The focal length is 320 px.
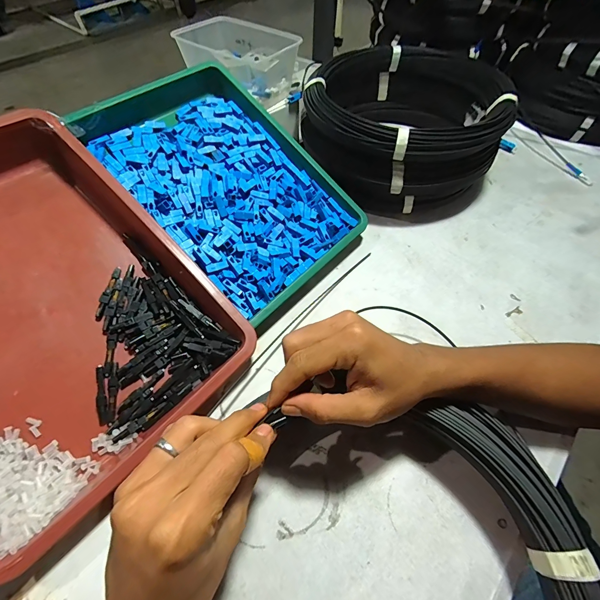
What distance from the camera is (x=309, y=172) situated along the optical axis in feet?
1.472

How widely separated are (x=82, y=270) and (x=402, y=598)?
1.364ft

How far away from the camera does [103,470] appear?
0.290 metres

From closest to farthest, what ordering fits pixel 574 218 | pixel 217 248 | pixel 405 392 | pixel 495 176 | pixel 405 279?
pixel 405 392
pixel 217 248
pixel 405 279
pixel 574 218
pixel 495 176

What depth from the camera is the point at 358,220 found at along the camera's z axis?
0.434 m

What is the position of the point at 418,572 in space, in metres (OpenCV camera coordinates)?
(0.092, 0.211, 0.250)

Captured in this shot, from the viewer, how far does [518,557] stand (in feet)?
0.826

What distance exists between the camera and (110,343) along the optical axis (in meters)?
0.328

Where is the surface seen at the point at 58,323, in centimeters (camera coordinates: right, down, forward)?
(-24.3, 2.4, 32.4)

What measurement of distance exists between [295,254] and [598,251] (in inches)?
16.23

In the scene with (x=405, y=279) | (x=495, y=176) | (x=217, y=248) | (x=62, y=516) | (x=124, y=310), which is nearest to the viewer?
(x=62, y=516)

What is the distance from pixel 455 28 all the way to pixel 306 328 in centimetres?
70.0

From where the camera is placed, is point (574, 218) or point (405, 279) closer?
point (405, 279)

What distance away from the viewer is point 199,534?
0.151 meters

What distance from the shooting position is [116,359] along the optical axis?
0.325m

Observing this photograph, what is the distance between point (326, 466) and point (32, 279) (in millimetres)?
347

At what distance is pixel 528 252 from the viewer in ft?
1.433

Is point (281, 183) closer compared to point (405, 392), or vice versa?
point (405, 392)

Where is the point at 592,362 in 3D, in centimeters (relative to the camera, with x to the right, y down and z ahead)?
(24.8, 5.3, 27.3)

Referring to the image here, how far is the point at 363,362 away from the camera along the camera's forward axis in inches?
8.58

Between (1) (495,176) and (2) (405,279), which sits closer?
(2) (405,279)

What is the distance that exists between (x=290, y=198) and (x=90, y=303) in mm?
267

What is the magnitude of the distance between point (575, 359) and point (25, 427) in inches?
19.07
